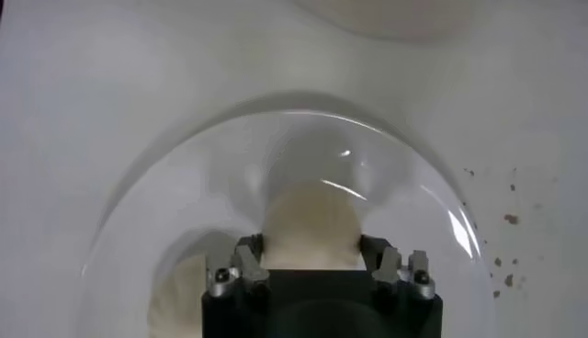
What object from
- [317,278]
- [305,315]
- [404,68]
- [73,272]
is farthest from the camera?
[404,68]

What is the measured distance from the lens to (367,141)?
0.243 metres

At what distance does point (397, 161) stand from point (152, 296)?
8.32 inches

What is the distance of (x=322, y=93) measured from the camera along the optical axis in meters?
0.264

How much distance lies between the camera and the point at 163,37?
249mm

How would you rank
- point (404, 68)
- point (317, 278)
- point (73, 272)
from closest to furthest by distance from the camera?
point (317, 278) → point (73, 272) → point (404, 68)

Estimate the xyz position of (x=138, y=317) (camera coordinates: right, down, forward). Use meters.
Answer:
(-0.117, 0.108, 0.219)

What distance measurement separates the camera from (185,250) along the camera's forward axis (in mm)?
231

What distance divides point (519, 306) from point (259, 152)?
0.909 ft

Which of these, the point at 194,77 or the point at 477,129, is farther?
the point at 477,129

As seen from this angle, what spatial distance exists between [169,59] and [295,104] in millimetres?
111

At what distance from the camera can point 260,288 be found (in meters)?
0.144

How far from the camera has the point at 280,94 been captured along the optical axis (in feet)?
0.849

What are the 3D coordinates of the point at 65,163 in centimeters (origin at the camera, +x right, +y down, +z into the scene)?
(-18.1, -0.6, 23.3)

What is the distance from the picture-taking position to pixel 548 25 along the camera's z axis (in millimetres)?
297

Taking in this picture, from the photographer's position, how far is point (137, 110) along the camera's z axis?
0.243m

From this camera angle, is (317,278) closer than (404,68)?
Yes

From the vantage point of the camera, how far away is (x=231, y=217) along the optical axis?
23.8 cm

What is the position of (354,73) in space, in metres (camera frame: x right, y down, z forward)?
(0.051, -0.087, 0.269)

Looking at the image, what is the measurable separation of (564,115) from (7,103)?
0.490 meters

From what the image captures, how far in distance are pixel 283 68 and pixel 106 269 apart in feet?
0.677

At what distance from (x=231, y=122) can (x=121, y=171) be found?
0.099 m

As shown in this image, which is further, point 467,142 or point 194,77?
point 467,142
